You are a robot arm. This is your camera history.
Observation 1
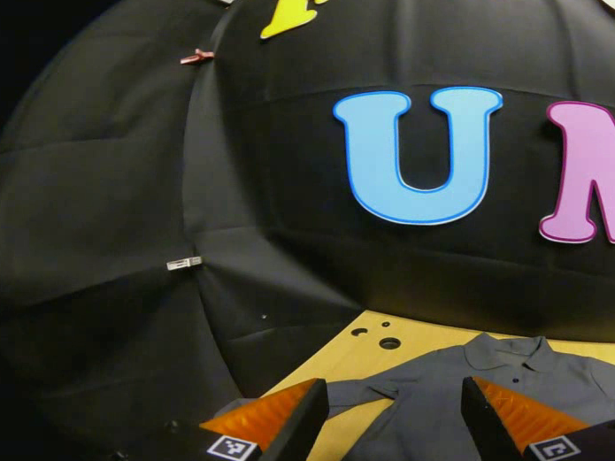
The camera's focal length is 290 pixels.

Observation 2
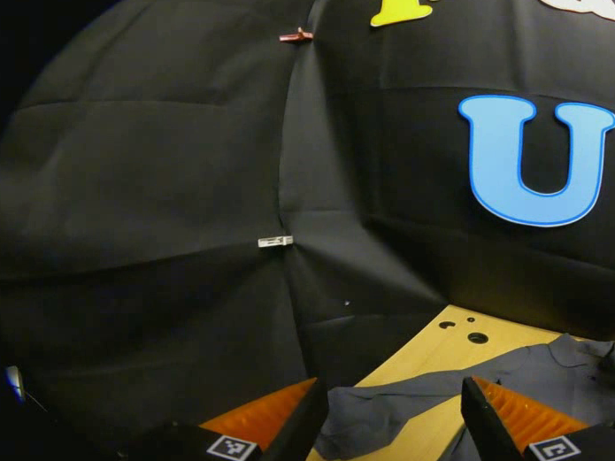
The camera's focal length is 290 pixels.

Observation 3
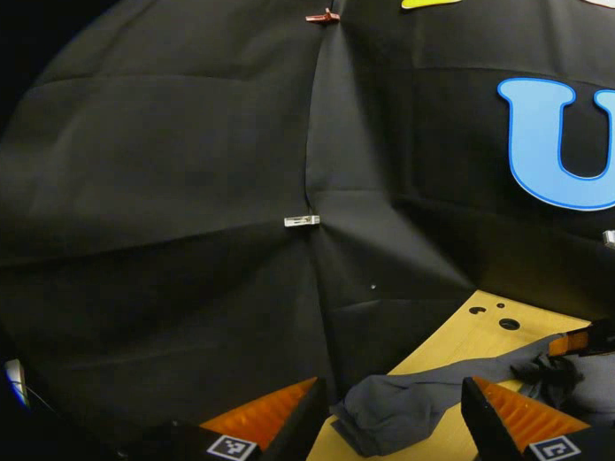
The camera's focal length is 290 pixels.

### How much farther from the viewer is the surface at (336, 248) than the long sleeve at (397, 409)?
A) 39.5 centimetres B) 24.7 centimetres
A)

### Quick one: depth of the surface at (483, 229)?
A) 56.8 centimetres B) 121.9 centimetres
A)

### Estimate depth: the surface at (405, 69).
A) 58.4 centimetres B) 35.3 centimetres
A)

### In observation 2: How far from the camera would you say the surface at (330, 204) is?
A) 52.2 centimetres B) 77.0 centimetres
B)

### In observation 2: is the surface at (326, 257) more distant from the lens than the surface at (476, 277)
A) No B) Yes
B)

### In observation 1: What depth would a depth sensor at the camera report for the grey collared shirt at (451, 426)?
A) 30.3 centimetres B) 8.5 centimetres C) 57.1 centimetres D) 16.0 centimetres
A)

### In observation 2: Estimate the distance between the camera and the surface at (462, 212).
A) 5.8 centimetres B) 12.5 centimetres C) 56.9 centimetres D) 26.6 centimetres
C)

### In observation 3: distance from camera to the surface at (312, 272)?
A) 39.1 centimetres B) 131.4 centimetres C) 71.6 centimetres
C)

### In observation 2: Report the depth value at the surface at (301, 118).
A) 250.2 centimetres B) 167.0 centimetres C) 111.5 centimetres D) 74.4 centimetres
D)

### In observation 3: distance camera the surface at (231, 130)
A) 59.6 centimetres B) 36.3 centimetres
A)

